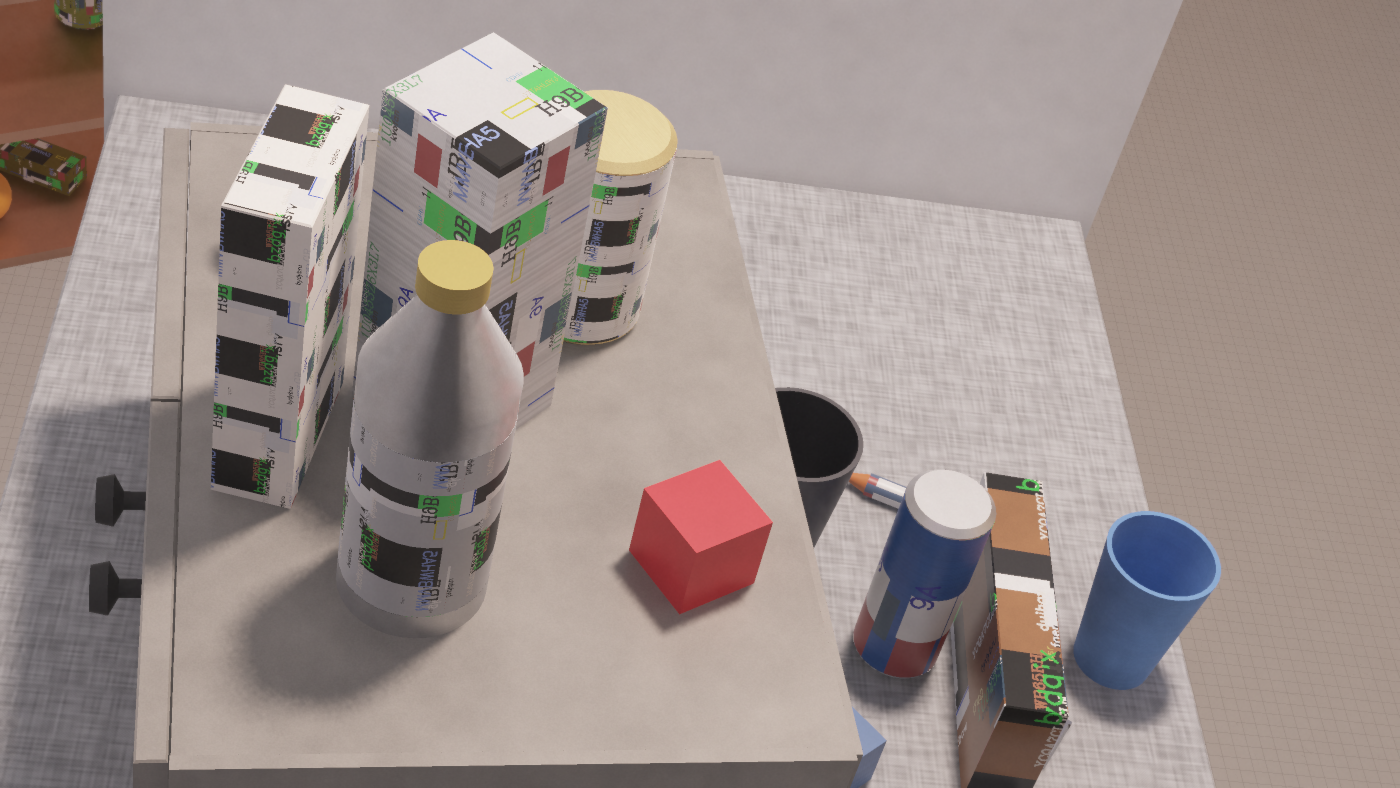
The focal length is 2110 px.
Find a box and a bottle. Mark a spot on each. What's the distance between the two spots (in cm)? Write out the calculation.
Box: pixel (285, 293), depth ≈ 89.7 cm
Bottle: pixel (429, 452), depth ≈ 86.5 cm
Difference across the image ≈ 9.3 cm
Depth difference = 89.7 - 86.5 = 3.2 cm
Straight-line distance = √(difference across the image² + depth difference²) = √(9.3² + 3.2²) = 9.8 cm
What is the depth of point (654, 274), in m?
1.157
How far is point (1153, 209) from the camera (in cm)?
309.7
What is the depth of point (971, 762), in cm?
120.0
